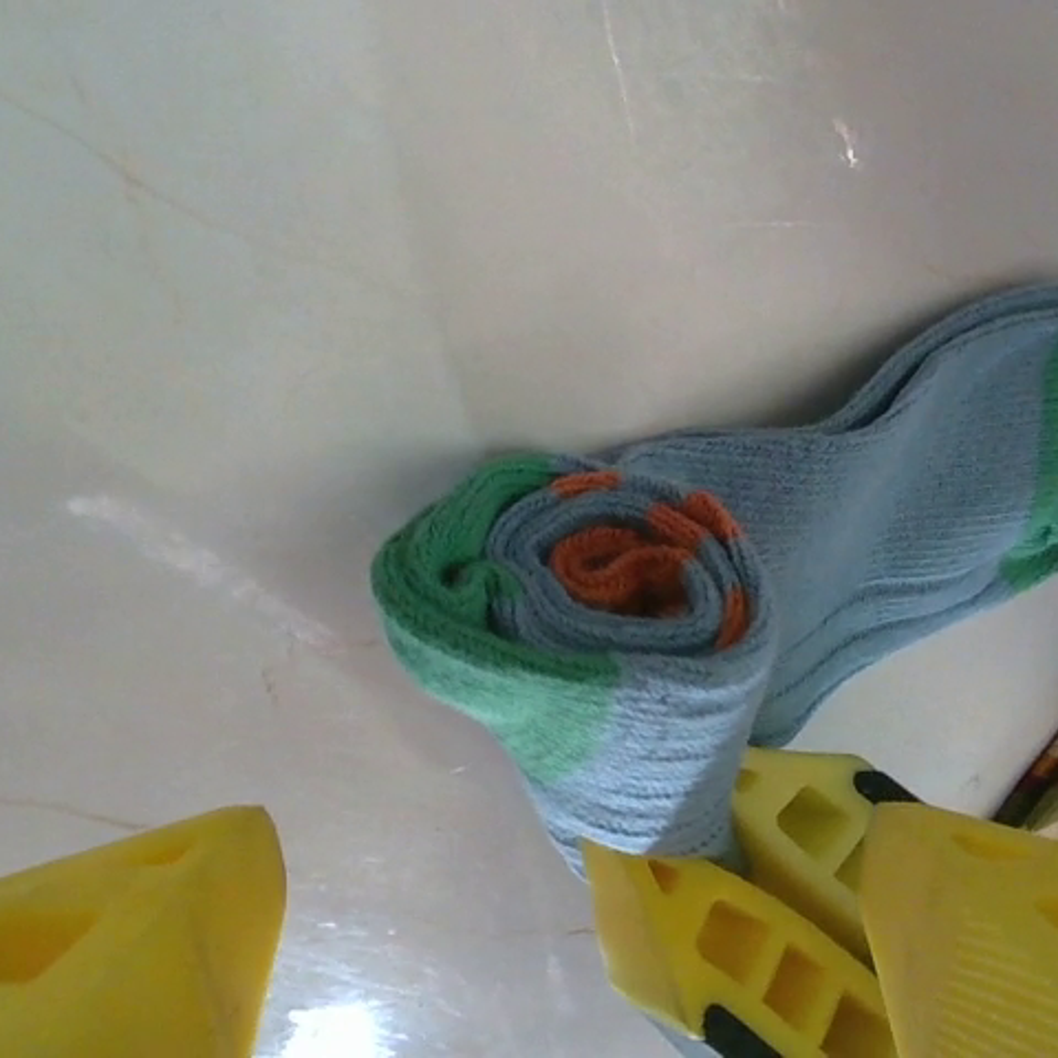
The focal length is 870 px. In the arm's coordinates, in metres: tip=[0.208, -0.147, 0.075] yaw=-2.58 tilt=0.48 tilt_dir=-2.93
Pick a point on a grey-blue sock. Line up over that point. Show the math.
Grey-blue sock: pixel (600, 631)
Where the gripper would land: (479, 691)
Error right in the image ≈ 0.016 m
Error up in the image ≈ 0.005 m
Image right, in the arm's axes = (cos(yaw), sin(yaw)) = (cos(-2.58), sin(-2.58)) = (-0.846, -0.533)
Image up, in the arm's axes = (-sin(yaw), cos(yaw)) = (0.533, -0.846)
Move = error right × image right + error up × image up = 0.016 × (-0.846, -0.533) + 0.005 × (0.533, -0.846) = (-0.011, -0.013) m
New position = tip + move = (0.208, -0.147) + (-0.011, -0.013) = (0.197, -0.160) m
Length of the move = √((-0.011)² + (-0.013)²) = 0.017 m
Already lined up (within 0.02 m)? 0.017 < 0.02, so yes
